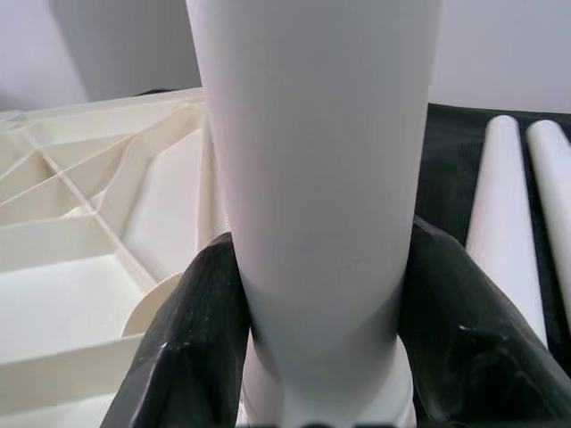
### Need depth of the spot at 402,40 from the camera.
5.3 cm

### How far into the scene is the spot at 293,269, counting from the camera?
6.4 cm

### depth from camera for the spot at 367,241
6.2 cm

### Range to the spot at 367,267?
6.4 cm

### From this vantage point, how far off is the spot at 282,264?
6.4 cm

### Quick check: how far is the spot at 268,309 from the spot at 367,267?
2.1 cm

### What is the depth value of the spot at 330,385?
7.7 cm

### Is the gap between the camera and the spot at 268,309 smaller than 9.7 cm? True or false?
true

